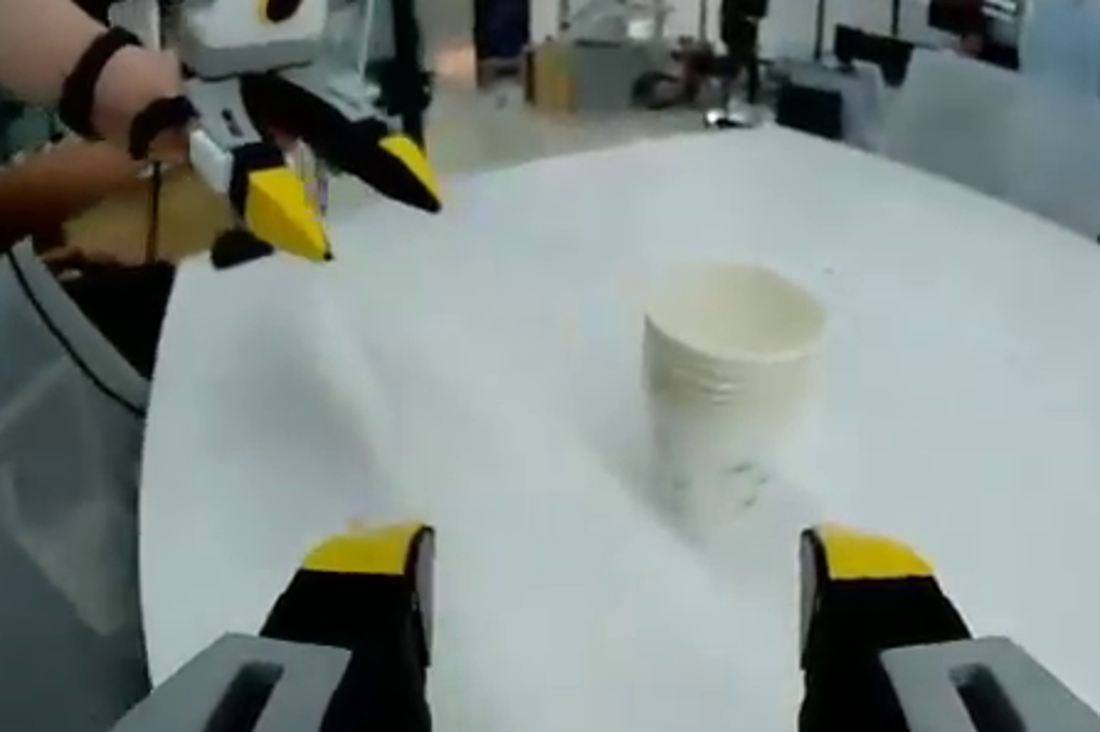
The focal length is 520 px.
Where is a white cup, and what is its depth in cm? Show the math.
Position in the image: (736, 331)
Endpoints: (647, 391), (807, 391)
Size in pixels = 807 − 647 = 160 px
True size ≈ 6.2 cm
Depth = focal length × true size ÷ size in pixels = 520 × 6.2 ÷ 160 = 20.1 cm
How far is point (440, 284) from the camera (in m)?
0.45
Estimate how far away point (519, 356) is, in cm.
35.5
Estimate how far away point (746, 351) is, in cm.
17.8
